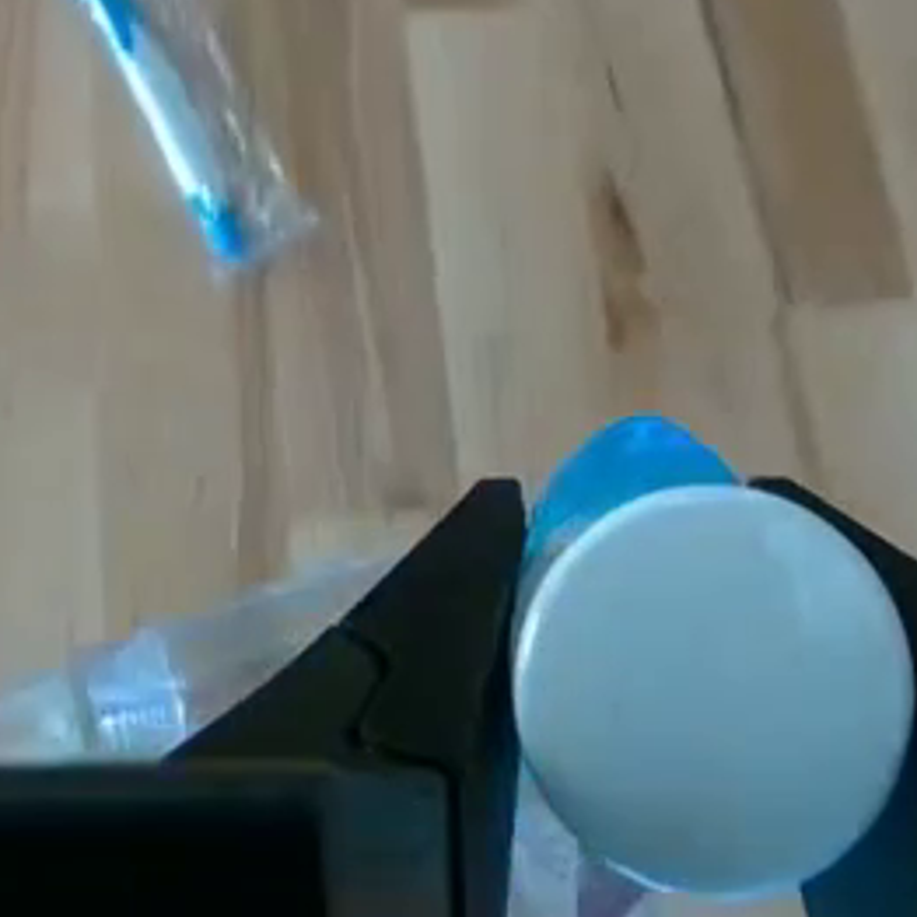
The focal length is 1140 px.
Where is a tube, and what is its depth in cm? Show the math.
Location: (708, 687)
Edges: (514, 647), (913, 667)
Size in the image = √((913 - 514)² + (667 - 647)²) = 400 px
Physical size ≈ 2.4 cm
Distance = focal length · physical size / size in the image = 1140 · 2.4 / 400 = 6.8 cm
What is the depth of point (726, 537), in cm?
6.9
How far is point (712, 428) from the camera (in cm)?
30.1
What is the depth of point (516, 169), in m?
0.319
